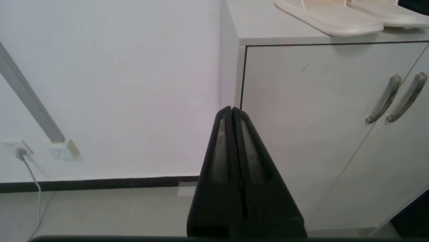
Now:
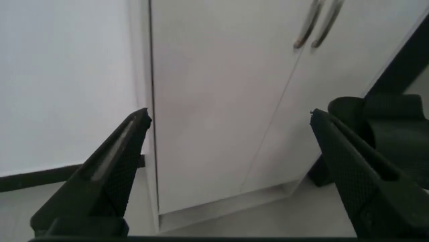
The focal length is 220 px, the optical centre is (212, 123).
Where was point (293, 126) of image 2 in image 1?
[365, 181]
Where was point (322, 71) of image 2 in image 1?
[400, 137]
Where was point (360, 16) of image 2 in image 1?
out of view
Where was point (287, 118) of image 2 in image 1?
[359, 174]
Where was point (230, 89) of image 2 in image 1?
[303, 151]
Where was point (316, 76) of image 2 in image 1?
[393, 141]
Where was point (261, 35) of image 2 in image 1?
[333, 115]
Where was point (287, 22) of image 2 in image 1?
[360, 104]
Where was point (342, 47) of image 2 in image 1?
[426, 117]
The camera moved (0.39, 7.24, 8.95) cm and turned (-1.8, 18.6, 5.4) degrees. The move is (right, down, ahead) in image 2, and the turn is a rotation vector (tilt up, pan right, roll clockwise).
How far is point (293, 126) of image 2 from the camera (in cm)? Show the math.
Match in image 1: (365, 181)
Lens distortion: small
With the camera's turn undone = (365, 181) rotated by (1.8, -18.6, -5.4) degrees = (279, 156)
Disparity in y = 156 - 126 = 30 px
Pixels from centre = 156 - 123 = 33 px
Depth = (focal length * move down - pixels from centre * move ahead) / disparity = (220 * 7.24 - 33 * 8.95) / 30 = (1592.8 - 295.35) / 30 = 1297.45 / 30 = 43.2 cm
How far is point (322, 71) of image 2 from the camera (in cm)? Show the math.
Match in image 1: (400, 137)
Lens distortion: small
With the camera's turn undone = (400, 137) rotated by (1.8, -18.6, -5.4) degrees = (301, 117)
Disparity in y = 117 - 71 = 46 px
Pixels from centre = 117 - 123 = -6 px
Depth = (focal length * move down - pixels from centre * move ahead) / disparity = (220 * 7.24 - (-6) * 8.95) / 46 = (1592.8 - (-53.7)) / 46 = 1646.5 / 46 = 35.8 cm
